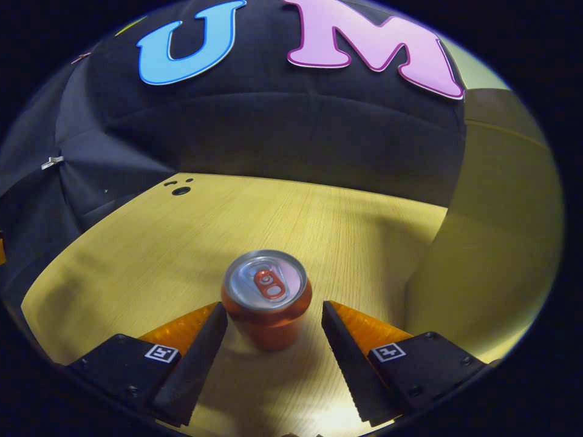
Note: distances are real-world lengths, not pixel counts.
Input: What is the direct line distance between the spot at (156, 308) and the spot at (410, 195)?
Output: 0.616 m
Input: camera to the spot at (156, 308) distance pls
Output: 0.179 m
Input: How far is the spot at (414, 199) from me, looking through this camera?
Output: 0.472 m
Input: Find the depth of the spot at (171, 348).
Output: 0.059 m
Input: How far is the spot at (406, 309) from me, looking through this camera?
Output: 0.195 m
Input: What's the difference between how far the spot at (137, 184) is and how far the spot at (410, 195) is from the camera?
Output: 0.092 m
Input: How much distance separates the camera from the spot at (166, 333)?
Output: 0.078 m
